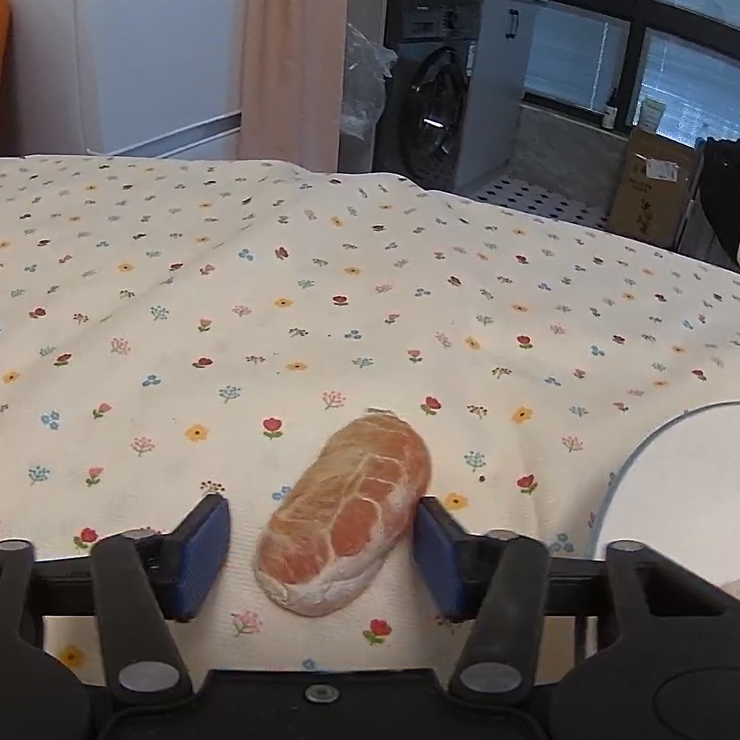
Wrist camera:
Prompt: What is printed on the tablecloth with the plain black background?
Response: The background is cream, with small flowers.

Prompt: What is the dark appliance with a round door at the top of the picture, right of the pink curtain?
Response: It is a front-loading washing machine.

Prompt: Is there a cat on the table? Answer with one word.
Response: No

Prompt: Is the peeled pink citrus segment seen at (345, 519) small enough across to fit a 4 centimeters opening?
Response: Yep

